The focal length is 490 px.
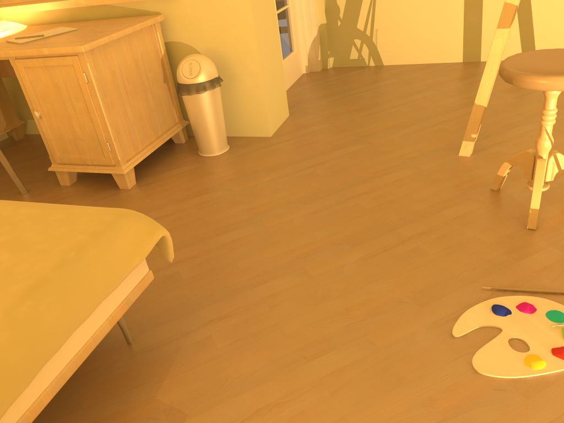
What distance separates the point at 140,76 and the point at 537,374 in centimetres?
221

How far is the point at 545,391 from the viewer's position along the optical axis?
3.93ft

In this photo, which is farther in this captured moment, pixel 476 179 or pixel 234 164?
pixel 234 164

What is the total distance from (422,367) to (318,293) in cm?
43

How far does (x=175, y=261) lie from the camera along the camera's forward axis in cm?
188

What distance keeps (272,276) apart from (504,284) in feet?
2.49

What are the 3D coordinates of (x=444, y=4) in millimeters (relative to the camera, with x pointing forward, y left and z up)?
(3444, -1148, 1458)

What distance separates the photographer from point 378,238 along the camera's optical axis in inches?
72.5

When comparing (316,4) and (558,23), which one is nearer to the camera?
(558,23)

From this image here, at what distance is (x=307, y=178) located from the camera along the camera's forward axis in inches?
92.1

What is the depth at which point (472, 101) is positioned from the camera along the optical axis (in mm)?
2912

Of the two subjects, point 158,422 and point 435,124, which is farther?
point 435,124

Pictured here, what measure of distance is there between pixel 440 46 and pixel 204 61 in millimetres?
1966

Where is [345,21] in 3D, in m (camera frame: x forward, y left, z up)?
(3.73, -0.49, 1.45)

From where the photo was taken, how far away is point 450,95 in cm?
304

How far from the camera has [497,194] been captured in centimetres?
200

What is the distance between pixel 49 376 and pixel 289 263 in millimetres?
874

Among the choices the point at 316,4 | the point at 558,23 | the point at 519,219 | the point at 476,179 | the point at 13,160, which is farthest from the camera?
the point at 316,4

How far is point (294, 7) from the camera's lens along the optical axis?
363cm

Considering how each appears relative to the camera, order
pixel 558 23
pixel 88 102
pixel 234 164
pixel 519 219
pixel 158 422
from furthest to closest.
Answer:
pixel 558 23
pixel 234 164
pixel 88 102
pixel 519 219
pixel 158 422

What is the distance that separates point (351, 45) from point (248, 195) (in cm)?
208

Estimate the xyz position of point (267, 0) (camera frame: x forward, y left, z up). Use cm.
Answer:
(267, 8, 115)

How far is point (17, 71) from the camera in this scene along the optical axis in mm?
2325
